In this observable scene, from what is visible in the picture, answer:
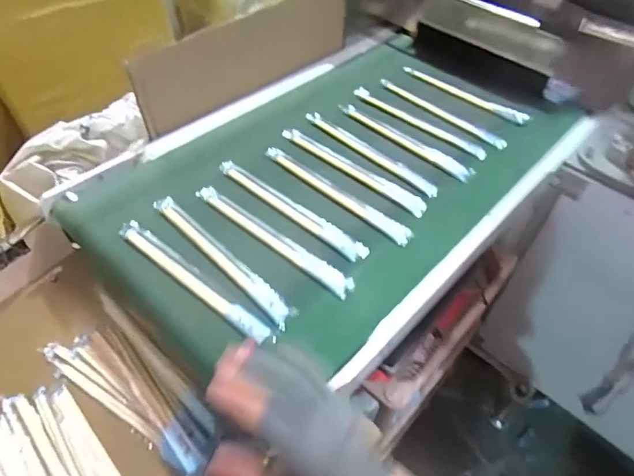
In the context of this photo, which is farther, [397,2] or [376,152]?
[397,2]

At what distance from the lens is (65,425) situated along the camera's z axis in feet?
1.58

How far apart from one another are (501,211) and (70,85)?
0.97 metres

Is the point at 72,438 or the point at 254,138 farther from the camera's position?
the point at 254,138

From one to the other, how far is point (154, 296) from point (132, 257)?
0.178 feet

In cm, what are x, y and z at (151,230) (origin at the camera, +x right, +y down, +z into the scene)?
(-18.9, -0.8, 51.8)

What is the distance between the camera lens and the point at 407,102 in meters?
0.73

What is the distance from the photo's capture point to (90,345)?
0.53 metres

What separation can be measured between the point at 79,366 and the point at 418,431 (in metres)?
0.70

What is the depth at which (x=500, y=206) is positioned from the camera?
1.899 ft

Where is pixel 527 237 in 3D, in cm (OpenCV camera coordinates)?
(33.9, -0.1, 72.9)

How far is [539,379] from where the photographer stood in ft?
2.93

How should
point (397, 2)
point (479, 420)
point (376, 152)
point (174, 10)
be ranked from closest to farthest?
point (376, 152)
point (397, 2)
point (479, 420)
point (174, 10)

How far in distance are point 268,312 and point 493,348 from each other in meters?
0.71

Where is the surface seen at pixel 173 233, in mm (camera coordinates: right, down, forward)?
(-165, -6, 519)

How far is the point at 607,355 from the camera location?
0.75 m

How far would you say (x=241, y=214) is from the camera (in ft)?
1.78

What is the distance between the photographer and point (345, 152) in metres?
0.63

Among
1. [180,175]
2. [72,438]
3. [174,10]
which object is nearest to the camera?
[72,438]

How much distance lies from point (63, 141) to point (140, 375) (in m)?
0.56

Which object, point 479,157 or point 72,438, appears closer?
point 72,438

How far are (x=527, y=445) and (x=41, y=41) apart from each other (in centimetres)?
137.7

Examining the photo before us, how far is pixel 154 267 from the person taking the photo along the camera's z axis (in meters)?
0.49
